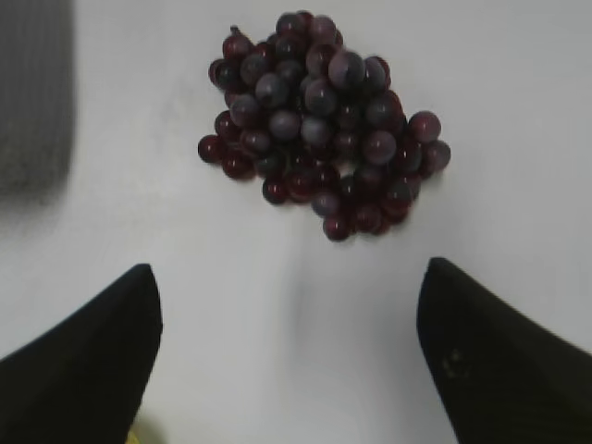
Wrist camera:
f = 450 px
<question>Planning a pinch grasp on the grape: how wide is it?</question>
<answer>1.6 cm</answer>
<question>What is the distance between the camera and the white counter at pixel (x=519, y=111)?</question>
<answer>28.3 cm</answer>
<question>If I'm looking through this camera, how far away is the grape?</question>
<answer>23.9 cm</answer>
